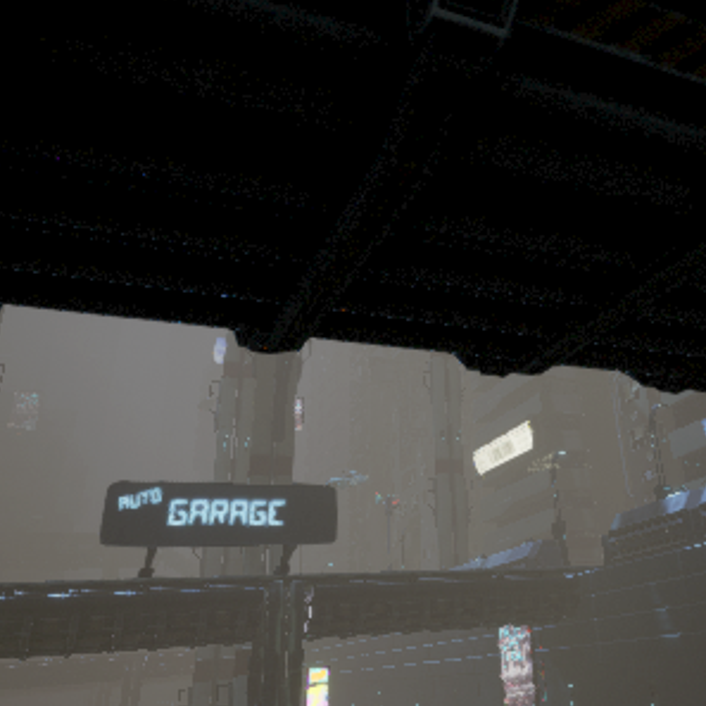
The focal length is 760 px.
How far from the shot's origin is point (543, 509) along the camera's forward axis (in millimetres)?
61434

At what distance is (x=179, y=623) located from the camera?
2938 cm

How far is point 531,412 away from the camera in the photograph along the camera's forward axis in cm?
6195

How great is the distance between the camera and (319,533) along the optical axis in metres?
29.3

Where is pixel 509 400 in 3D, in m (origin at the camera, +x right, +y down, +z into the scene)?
(14.38, 4.08, 67.38)

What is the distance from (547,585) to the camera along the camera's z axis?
33660 millimetres

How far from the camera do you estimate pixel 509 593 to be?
3347cm

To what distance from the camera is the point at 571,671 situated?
34.7m

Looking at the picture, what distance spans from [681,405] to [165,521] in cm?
2899

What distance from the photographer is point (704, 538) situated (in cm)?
2745

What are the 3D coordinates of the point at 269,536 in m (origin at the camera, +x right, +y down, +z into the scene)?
(-2.52, 6.20, 28.79)

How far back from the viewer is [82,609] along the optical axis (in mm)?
28752

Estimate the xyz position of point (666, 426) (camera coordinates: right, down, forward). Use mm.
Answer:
(20195, 4723, 46695)

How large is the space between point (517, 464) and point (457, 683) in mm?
22440
